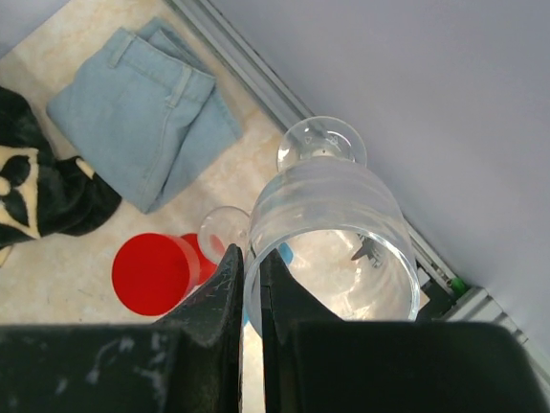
Is the spot at pixel x=464, y=228 further back in the scene than the spot at pixel x=12, y=291? No.
Is the spot at pixel x=509, y=63 further back in the scene than the spot at pixel x=104, y=5? No.
Is the spot at pixel x=5, y=20 further back in the scene than the spot at pixel x=370, y=329? Yes.
Distance of the spot at pixel x=44, y=62 from the lens? ~566 millimetres.
From the spot at pixel x=370, y=329, how far is the spot at pixel x=104, y=5? ~686 millimetres.
Estimate the real-world distance between the spot at pixel x=464, y=228 and the spot at pixel x=44, y=62. ~643 millimetres.
Measure the spot at pixel x=509, y=63 to the spot at pixel x=12, y=291, straight line. ~652 millimetres.
